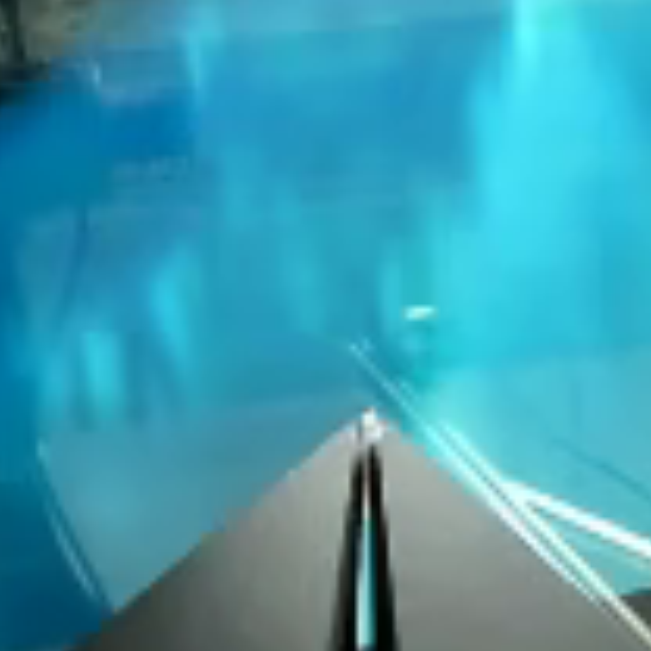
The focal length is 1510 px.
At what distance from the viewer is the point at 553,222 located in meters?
0.381

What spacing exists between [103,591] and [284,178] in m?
0.114

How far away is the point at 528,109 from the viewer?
14.64 inches

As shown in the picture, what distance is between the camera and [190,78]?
0.354 metres

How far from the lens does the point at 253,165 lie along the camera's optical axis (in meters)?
0.362

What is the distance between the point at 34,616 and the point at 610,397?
0.518 feet

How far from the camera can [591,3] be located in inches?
14.51

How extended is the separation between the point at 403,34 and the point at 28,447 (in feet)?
0.444

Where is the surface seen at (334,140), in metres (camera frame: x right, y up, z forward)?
(0.002, 0.045, 0.364)

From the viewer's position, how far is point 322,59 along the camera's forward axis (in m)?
0.359

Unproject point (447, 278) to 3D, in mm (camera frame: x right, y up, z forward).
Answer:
(31, 12, 379)

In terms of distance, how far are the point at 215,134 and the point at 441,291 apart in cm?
7.0

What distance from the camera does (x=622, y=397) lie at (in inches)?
15.64

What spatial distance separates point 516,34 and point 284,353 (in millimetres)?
98

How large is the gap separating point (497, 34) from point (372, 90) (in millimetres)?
34

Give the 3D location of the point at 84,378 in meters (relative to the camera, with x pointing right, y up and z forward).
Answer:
(-0.058, -0.013, 0.367)

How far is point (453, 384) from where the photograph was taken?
38.7 centimetres

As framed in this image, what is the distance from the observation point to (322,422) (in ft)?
1.254
